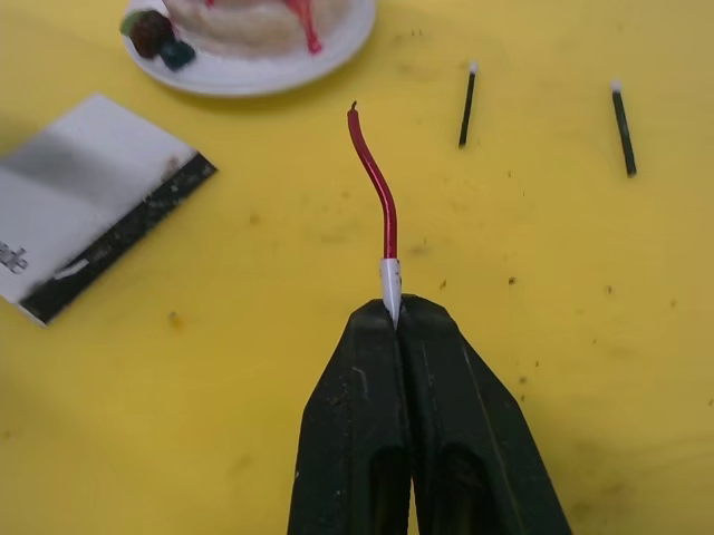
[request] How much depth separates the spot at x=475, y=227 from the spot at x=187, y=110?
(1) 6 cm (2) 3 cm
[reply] 2
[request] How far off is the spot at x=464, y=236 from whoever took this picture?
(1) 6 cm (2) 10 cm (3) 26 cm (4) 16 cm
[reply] 4
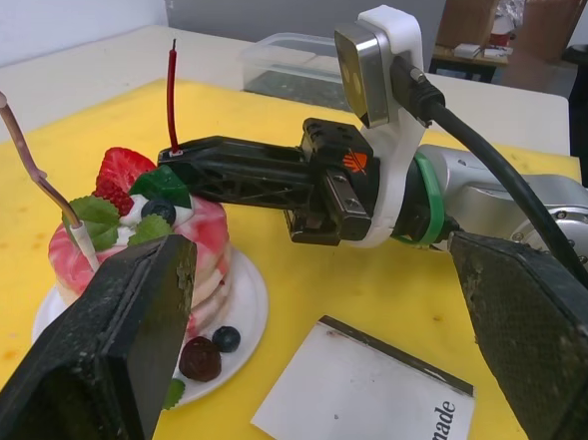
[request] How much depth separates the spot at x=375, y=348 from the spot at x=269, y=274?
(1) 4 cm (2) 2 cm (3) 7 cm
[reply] 1
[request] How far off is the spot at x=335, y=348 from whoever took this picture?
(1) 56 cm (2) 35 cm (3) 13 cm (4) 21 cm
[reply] 4
